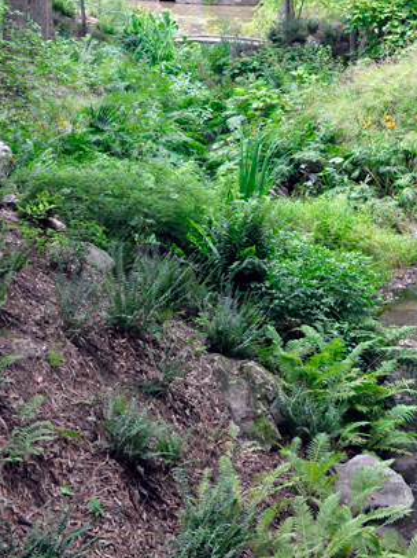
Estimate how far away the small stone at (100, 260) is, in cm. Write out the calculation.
Endpoints: (83, 250), (114, 268)
True span ≈ 23.9 cm
Apparent span = √((114 - 83)² + (268 - 250)²) = 36 px
Focal length ≈ 630 px
Depth = focal length · true span / apparent span = 630 · 23.9 / 36 = 418.2 cm
